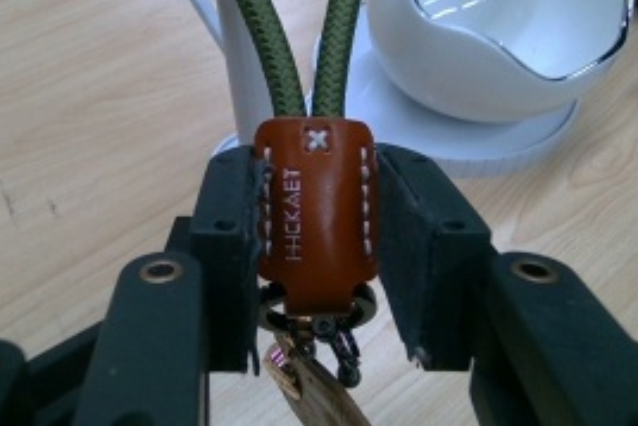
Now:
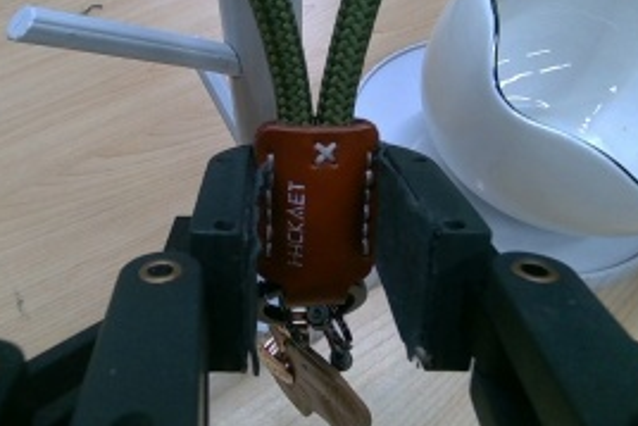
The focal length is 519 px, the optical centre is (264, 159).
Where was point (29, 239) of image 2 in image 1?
[56, 162]
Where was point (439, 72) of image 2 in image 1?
[376, 1]
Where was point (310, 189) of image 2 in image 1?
moved
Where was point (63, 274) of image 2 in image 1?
[86, 185]
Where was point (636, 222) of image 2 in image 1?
[527, 100]
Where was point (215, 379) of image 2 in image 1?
hidden
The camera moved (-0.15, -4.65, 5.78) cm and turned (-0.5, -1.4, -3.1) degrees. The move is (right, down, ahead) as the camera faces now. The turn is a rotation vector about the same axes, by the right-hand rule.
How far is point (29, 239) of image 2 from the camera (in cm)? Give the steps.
Match in image 1: (56, 162)
Lens distortion: small
With the camera's turn undone = (56, 162) rotated by (0.5, 1.4, 3.1) degrees = (71, 147)
Shift in y = 147 - 239 = -92 px
Pixels from centre = 147 - 159 = -12 px
Depth = (focal length × move down - pixels from centre × move ahead) / shift = (519 × (-4.65) - (-12) × 5.78) / (-92) = (-2413.35 - (-69.36)) / (-92) = -2343.99 / (-92) = 25.5 cm
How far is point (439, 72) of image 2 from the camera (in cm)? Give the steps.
Match in image 1: (376, 1)
Lens distortion: small
With the camera's turn undone = (376, 1) rotated by (0.5, 1.4, 3.1) degrees = (398, 2)
Shift in y = 2 - 72 = -70 px
Pixels from centre = 2 - 159 = -157 px
Depth = (focal length × move down - pixels from centre × move ahead) / shift = (519 × (-4.65) - (-157) × 5.78) / (-70) = (-2413.35 - (-907.46)) / (-70) = -1505.89 / (-70) = 21.5 cm
